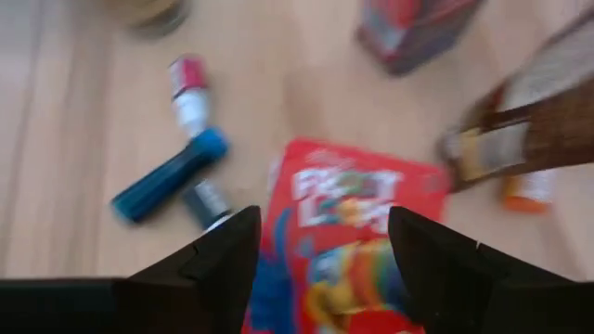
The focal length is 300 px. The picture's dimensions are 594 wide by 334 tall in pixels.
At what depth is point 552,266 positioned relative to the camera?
158 mm

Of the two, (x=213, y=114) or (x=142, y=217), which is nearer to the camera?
(x=142, y=217)

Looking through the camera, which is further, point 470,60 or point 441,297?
point 470,60

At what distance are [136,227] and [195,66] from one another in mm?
96

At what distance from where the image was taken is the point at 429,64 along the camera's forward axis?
19.4cm

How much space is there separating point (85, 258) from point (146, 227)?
33mm

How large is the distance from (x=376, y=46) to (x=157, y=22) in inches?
5.43

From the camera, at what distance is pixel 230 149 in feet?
0.570

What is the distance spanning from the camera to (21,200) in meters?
0.163

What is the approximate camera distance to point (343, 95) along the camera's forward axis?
186mm

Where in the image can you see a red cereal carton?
[343, 241]

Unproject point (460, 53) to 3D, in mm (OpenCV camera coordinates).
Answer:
(107, -77, 197)

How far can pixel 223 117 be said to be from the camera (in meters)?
0.180

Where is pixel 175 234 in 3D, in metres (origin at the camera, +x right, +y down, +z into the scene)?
(-0.066, 0.034, 0.159)

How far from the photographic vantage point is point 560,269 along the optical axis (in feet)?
0.518

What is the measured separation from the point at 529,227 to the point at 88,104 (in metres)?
0.266

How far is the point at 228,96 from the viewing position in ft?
0.604

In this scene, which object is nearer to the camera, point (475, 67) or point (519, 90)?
point (519, 90)
